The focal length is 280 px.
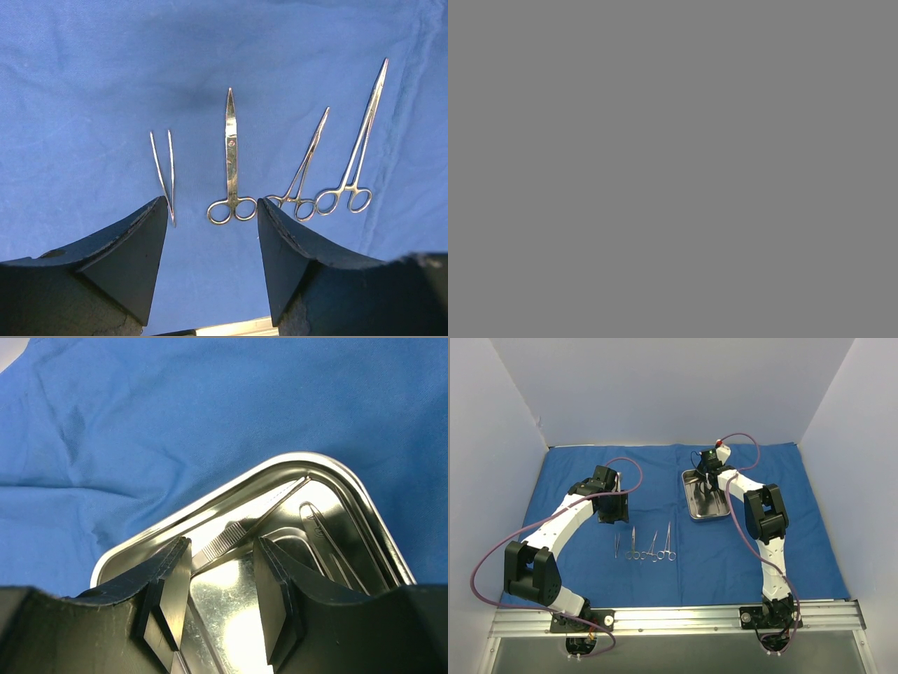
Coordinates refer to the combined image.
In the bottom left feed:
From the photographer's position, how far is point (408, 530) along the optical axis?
0.451 ft

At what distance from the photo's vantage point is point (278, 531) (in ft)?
0.521

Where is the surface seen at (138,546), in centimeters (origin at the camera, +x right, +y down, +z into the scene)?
(-5.7, 2.8, 18.6)

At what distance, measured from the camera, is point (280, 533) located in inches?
6.25

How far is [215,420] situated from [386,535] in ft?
0.380

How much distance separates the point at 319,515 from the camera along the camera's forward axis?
15.0cm

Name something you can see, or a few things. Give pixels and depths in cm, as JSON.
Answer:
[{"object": "tray", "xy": [175, 520], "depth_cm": 17.9}]

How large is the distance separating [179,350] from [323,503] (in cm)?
13.3

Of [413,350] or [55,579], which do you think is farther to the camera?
[55,579]

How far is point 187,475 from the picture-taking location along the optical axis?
0.592 ft

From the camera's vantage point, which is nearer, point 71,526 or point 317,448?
point 317,448

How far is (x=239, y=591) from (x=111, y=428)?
0.479 feet

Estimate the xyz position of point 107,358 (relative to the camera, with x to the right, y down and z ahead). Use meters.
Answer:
(-0.084, -0.107, 0.198)

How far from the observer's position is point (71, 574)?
221 mm

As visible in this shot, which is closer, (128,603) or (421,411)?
(128,603)

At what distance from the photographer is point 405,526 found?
5.43 inches

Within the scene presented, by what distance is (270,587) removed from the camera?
103 mm

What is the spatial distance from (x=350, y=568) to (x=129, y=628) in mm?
124
